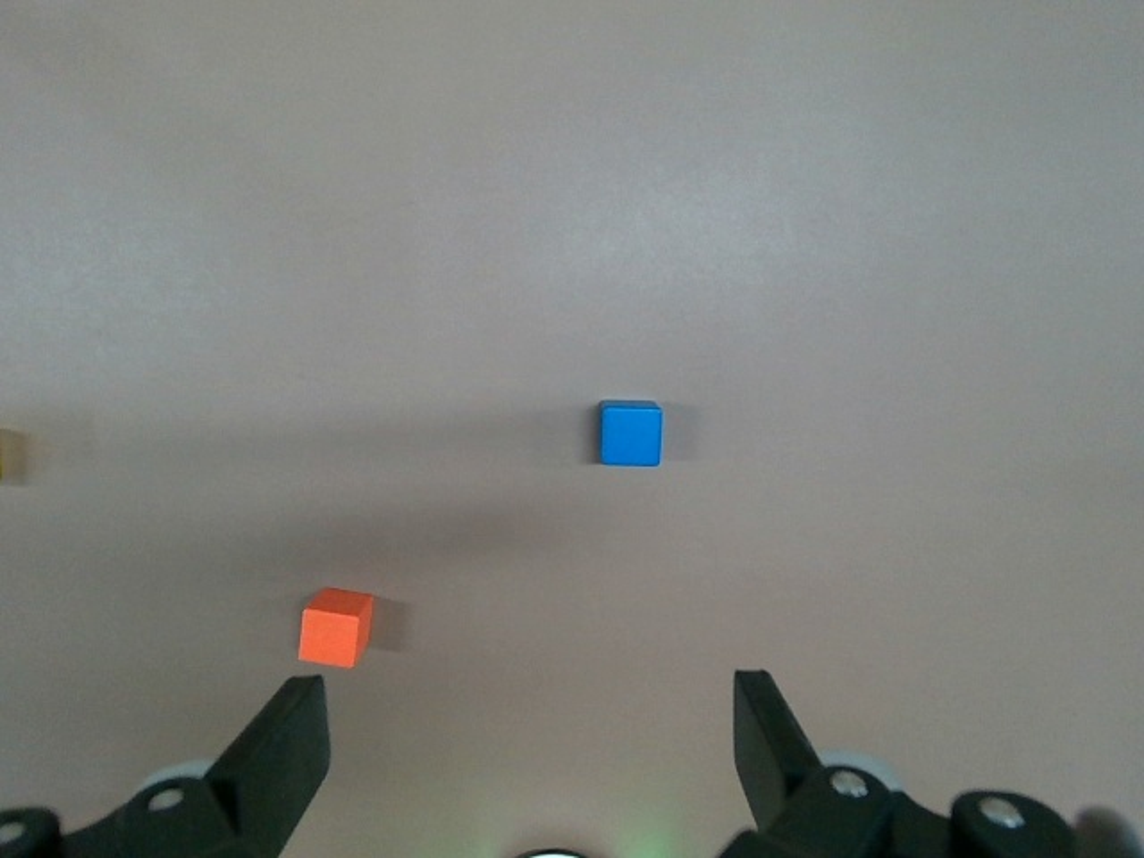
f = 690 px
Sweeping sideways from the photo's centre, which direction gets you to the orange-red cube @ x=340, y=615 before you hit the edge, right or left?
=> Left
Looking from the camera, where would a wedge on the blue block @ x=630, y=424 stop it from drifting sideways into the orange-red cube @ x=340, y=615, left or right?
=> Left
